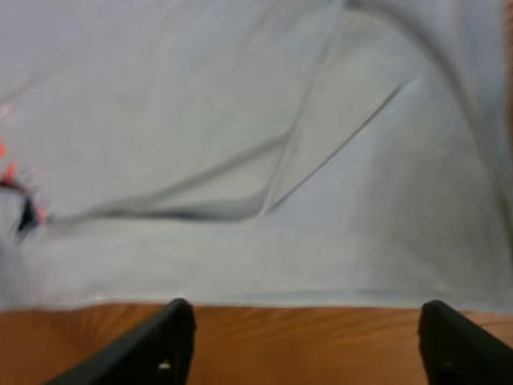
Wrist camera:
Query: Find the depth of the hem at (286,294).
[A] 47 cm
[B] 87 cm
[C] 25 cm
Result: [C] 25 cm
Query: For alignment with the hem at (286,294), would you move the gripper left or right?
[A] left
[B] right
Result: [A] left
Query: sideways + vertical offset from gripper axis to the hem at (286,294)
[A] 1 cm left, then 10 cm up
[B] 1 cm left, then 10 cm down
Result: [B] 1 cm left, then 10 cm down
